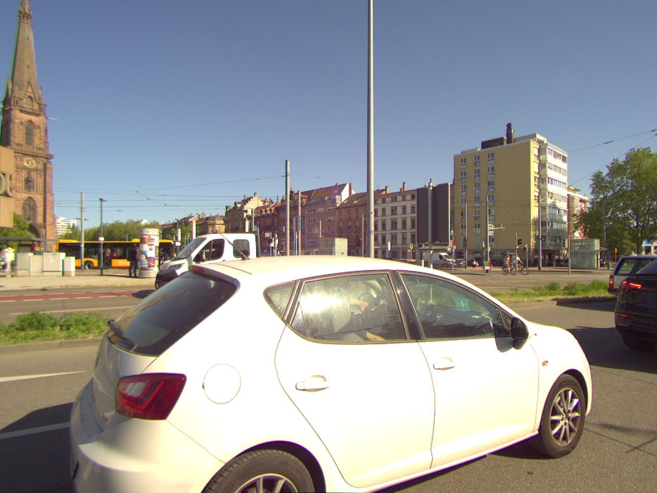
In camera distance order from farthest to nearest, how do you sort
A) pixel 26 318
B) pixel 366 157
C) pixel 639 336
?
pixel 366 157
pixel 26 318
pixel 639 336

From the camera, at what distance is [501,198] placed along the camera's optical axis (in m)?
79.8

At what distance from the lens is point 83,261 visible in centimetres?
3923

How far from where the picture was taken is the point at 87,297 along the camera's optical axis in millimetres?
12550

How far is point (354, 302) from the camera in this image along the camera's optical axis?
11.6ft

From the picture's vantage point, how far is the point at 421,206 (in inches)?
473

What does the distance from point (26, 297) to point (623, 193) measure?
8658 cm

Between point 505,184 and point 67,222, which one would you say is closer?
point 67,222

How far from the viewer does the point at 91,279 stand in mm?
19784

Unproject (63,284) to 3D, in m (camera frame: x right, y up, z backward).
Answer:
(-11.17, -1.56, -16.84)

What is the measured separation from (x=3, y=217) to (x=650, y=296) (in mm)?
30418

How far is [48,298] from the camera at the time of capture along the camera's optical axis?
12.0m

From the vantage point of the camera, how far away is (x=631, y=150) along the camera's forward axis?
70.3m

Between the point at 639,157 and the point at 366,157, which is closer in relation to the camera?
the point at 366,157

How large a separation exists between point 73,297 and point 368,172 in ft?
31.6

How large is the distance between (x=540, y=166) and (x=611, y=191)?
41.8 ft

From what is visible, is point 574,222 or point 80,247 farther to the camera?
point 574,222

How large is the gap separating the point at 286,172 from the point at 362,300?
22383mm

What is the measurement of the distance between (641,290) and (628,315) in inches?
16.7

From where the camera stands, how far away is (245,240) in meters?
14.3

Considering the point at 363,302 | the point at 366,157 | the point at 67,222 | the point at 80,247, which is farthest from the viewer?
the point at 67,222

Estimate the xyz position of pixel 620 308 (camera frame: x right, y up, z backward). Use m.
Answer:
(4.32, -0.88, -6.05)

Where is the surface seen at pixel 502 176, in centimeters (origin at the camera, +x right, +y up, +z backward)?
(3400, 1317, -7983)
